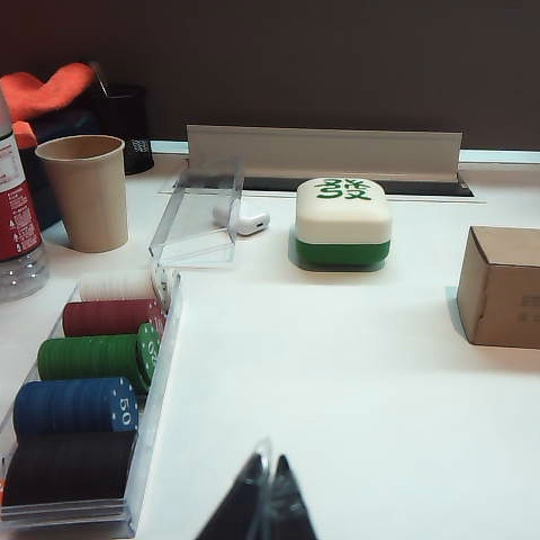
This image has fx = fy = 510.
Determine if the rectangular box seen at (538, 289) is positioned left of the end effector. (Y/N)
N
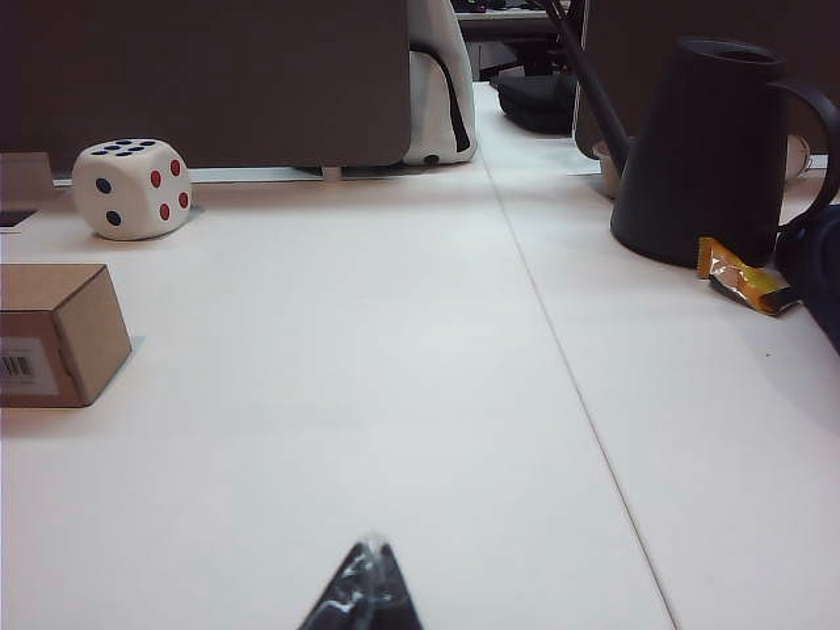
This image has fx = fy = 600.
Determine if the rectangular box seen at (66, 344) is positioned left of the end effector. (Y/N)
Y
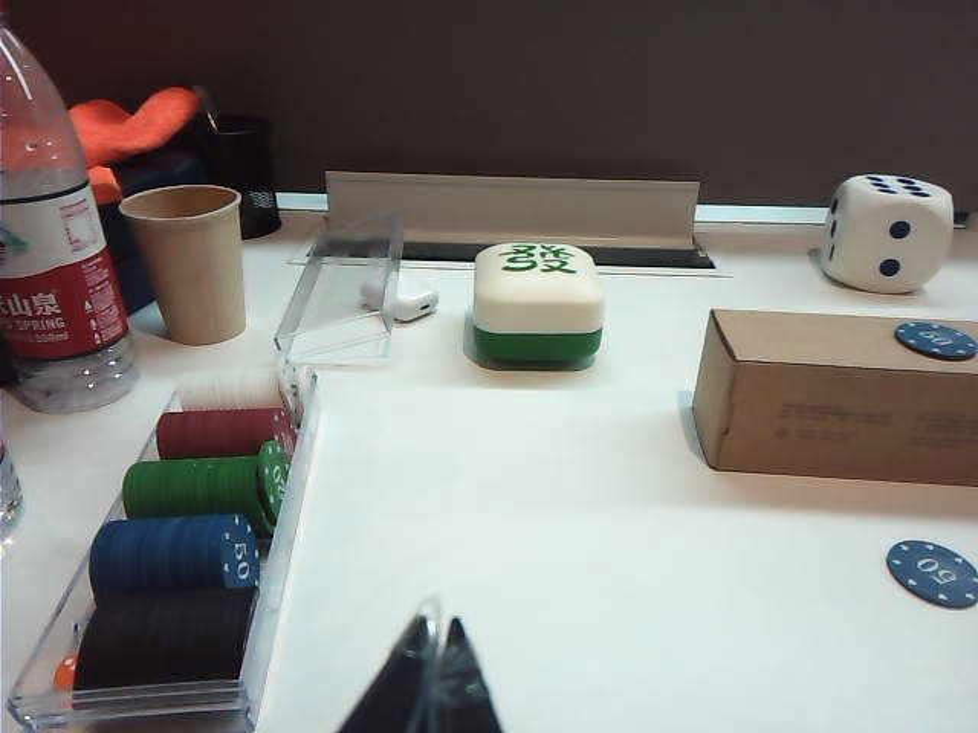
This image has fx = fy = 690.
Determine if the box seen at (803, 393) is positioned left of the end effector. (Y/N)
N
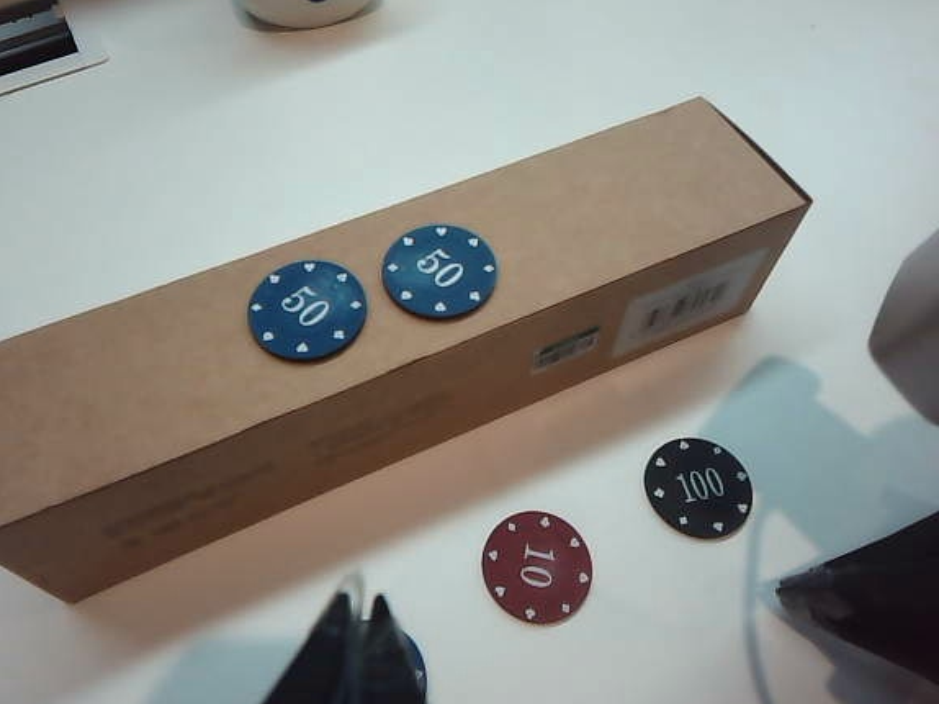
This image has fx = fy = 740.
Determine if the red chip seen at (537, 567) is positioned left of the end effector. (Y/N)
N
